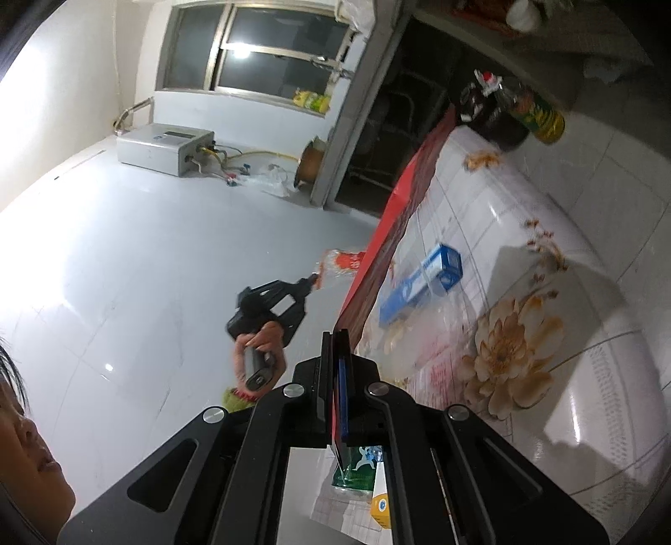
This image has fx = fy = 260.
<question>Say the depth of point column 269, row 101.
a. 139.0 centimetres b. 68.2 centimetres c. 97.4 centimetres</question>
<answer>a.</answer>
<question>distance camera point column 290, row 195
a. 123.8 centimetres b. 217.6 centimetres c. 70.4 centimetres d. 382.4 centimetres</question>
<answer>a.</answer>
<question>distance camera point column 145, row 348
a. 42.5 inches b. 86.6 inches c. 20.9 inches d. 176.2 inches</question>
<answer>c.</answer>
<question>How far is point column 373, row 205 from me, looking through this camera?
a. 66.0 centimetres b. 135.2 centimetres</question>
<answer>b.</answer>
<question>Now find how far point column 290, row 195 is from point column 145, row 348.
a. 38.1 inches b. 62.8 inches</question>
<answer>a.</answer>
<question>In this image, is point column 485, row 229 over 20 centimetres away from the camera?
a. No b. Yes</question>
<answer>b.</answer>
